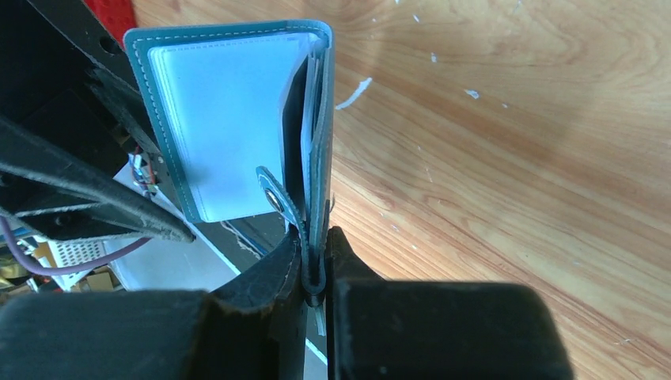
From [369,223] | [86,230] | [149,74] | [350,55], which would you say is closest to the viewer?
[149,74]

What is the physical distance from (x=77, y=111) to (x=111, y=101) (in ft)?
0.060

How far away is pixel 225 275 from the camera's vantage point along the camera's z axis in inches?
16.13

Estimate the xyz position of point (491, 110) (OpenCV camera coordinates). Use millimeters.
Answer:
(74, -36, 158)

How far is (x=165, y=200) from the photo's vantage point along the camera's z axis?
0.455m

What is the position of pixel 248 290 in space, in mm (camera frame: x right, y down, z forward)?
(-19, 23, 75)

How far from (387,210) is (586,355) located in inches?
4.89

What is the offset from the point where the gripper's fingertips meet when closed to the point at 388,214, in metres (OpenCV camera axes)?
(0.042, -0.001, 0.068)

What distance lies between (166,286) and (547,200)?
612mm

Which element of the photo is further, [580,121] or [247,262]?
[247,262]

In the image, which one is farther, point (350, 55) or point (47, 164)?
point (350, 55)

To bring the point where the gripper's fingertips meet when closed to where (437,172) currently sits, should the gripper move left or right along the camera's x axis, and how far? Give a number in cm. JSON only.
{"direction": "right", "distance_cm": 6.4}

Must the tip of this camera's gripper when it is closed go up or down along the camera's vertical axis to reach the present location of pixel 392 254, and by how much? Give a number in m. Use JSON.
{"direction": "down", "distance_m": 0.026}

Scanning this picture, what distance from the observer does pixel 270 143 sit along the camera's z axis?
147 millimetres

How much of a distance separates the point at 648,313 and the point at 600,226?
0.134ft

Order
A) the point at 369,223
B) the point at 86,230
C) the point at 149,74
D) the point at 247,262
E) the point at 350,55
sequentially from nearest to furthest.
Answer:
the point at 149,74 < the point at 86,230 < the point at 350,55 < the point at 369,223 < the point at 247,262

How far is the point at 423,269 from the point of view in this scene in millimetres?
213

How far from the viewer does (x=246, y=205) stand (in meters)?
0.164

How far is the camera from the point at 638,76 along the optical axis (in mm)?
122

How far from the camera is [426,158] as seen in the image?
187mm

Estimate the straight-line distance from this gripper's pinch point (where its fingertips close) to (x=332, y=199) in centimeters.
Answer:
9.8

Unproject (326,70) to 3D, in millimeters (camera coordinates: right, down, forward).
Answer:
(-2, -42, 122)

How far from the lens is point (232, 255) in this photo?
14.82 inches

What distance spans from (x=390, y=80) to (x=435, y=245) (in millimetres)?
99

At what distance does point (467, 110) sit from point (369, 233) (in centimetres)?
10.6

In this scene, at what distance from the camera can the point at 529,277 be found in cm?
17.1

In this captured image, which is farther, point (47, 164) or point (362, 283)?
point (47, 164)
